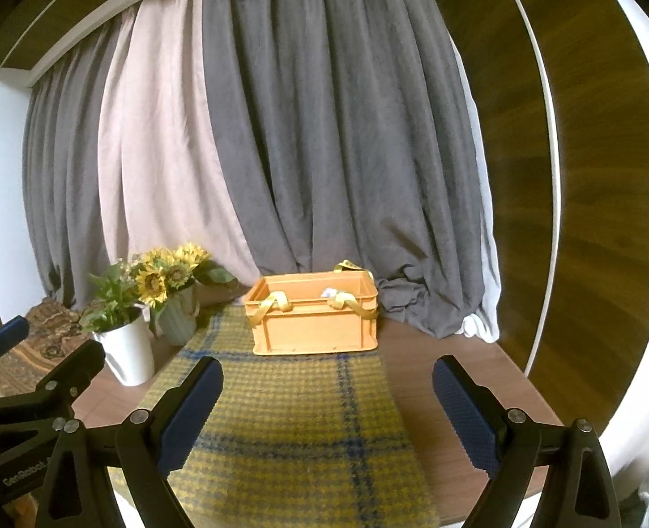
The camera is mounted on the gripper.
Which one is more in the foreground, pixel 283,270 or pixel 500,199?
pixel 500,199
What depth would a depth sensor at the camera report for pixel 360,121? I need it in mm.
634 millimetres
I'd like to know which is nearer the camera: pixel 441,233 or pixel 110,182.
pixel 441,233
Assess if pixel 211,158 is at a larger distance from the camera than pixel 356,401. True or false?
true
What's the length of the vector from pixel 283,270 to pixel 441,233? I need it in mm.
439 millimetres
